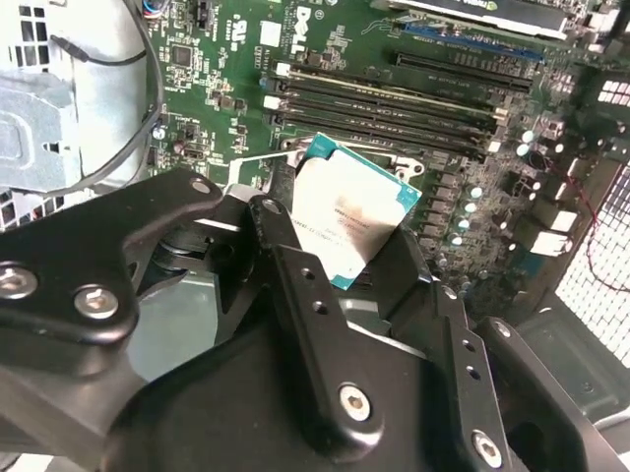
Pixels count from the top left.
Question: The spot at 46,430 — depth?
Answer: 0.055 meters

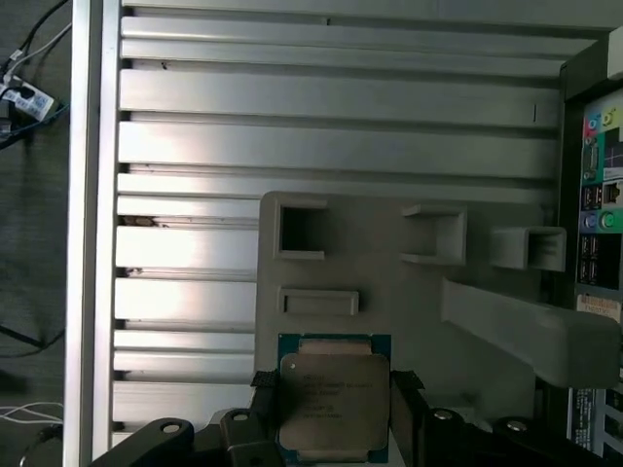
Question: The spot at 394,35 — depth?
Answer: 0.293 meters

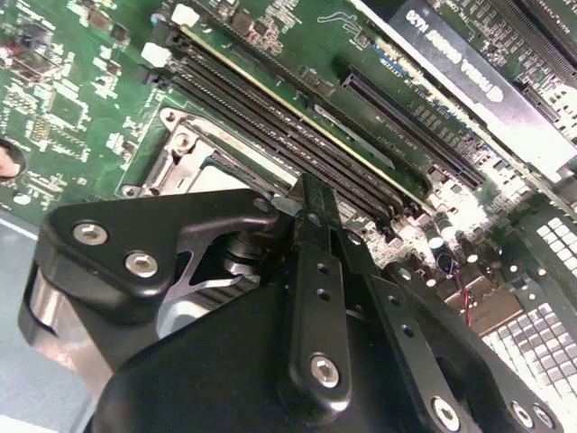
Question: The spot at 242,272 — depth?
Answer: 0.110 meters

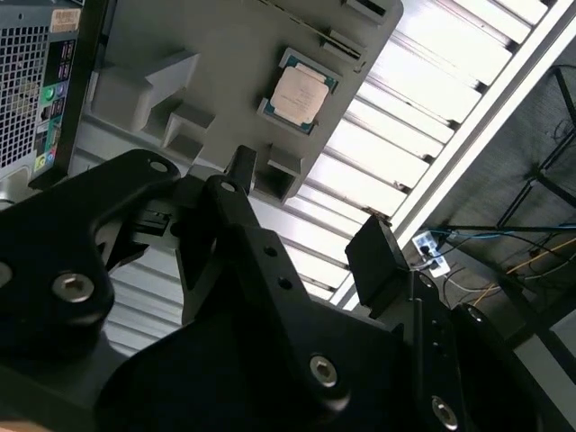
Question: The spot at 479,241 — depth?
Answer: 1.363 meters

